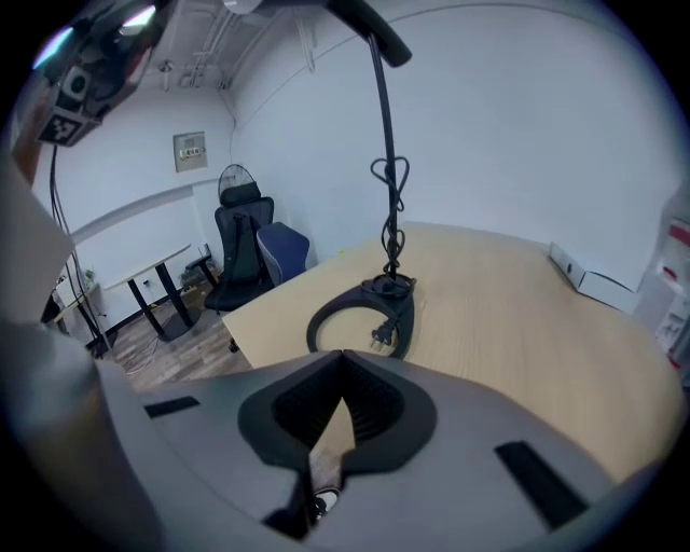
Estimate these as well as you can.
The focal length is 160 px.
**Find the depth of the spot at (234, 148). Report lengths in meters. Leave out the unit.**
1.790

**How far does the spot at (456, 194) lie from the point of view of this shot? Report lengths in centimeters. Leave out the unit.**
71.4

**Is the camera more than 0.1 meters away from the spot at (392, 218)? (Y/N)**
Y

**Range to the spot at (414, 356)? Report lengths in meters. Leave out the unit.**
0.183

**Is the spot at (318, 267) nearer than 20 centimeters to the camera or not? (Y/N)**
N

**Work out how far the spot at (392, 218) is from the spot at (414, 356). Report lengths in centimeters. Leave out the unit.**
19.5

